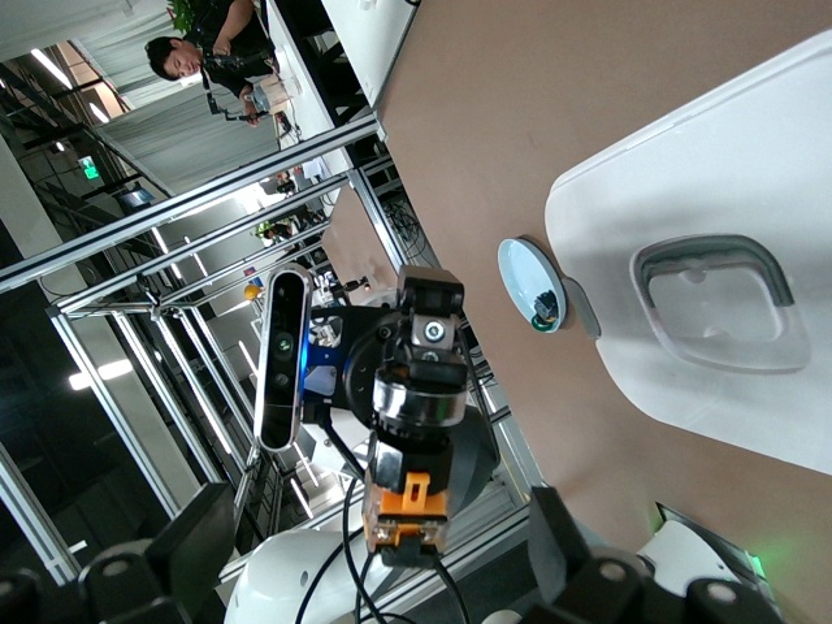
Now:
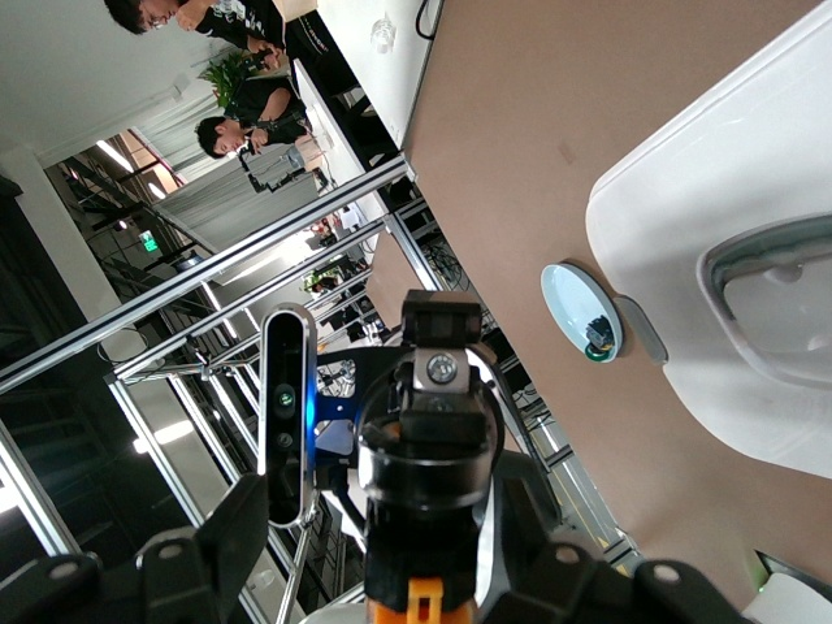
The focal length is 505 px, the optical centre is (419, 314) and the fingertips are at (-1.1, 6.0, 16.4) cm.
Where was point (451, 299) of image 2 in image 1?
[441, 278]
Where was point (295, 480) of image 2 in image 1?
[288, 414]
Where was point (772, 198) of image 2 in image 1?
[691, 216]
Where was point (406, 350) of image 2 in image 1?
[385, 311]
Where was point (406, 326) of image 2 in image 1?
[402, 295]
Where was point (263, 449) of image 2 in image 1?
[262, 386]
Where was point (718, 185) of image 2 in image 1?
[653, 199]
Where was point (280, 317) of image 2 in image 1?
[285, 276]
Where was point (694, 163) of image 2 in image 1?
[638, 178]
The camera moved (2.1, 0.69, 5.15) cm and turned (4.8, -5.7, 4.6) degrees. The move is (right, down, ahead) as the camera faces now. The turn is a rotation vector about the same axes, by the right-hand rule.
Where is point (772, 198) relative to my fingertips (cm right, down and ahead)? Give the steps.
Same point in image 1: (691, 216)
Lens distortion: small
Corrected for the turn = (691, 216) rotated by (-4.8, 5.7, -4.6) degrees = (747, 230)
Shift in y = 230 − 198 = 32 px
Pixels from centre = 230 − 314 = -84 px
Depth = (focal length × move down − pixels from centre × move ahead) / shift = (505 × 0.69 − (-84) × 5.15) / 32 = (348.45 − (-432.6)) / 32 = 781.05 / 32 = 24.4 cm
Right of the camera ≈ 17.3 cm
Down from the camera ≈ -5.7 cm
Offset = (right, down, depth) − fingertips = (17.3, -5.7, 24.4) − (-1.1, 6.0, 16.4) = (18.4, -11.7, 8.0) cm
If I closed now, would that point be between the fingertips? no
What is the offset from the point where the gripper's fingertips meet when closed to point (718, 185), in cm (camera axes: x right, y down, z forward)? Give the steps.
Same point in image 1: (653, 199)
Lens distortion: small
Corrected for the turn = (653, 199) rotated by (-4.8, 5.7, -4.6) degrees = (703, 217)
Shift in y = 217 − 185 = 32 px
Pixels from centre = 217 − 314 = -97 px
Depth = (focal length × move down − pixels from centre × move ahead) / shift = (505 × 0.69 − (-97) × 5.15) / 32 = (348.45 − (-499.55)) / 32 = 848 / 32 = 26.5 cm
Right of the camera ≈ 15.9 cm
Down from the camera ≈ -6.8 cm
Offset = (right, down, depth) − fingertips = (15.9, -6.8, 26.5) − (-1.1, 6.0, 16.4) = (17.0, -12.8, 10.1) cm
If I closed now, would that point be between the fingertips? no
